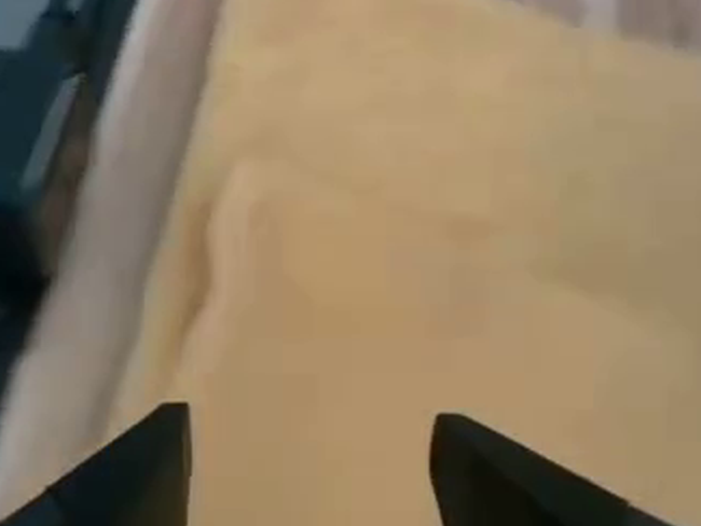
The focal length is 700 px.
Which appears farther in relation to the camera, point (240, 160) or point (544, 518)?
point (240, 160)

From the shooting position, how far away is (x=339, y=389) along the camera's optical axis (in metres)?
0.215

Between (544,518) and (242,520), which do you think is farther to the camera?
(242,520)

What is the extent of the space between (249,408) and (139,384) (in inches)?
1.30

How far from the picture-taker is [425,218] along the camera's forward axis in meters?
0.253

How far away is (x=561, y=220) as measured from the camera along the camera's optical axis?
0.272 metres

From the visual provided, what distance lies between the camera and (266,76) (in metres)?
0.258

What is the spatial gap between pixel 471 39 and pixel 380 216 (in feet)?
0.323

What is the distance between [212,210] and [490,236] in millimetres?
99

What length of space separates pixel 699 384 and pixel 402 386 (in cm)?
11.1

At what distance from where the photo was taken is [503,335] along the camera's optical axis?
243 mm

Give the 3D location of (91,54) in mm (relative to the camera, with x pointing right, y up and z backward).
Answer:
(-90, 72, -238)

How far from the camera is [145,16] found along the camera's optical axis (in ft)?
0.830

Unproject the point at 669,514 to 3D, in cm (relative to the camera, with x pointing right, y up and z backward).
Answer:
(10.0, -8.0, -23.2)

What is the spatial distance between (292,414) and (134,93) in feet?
0.401

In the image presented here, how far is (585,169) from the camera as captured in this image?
0.944ft

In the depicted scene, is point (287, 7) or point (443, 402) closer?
point (443, 402)

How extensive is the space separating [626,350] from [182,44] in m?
0.190

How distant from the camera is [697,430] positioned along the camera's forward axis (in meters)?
0.251

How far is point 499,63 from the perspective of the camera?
29.9 centimetres

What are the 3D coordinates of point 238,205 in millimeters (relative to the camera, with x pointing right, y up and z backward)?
(-38, 19, -231)

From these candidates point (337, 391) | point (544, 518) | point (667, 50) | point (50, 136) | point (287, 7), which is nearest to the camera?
point (544, 518)

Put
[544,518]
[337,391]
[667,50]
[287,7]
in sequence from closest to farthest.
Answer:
[544,518] < [337,391] < [287,7] < [667,50]
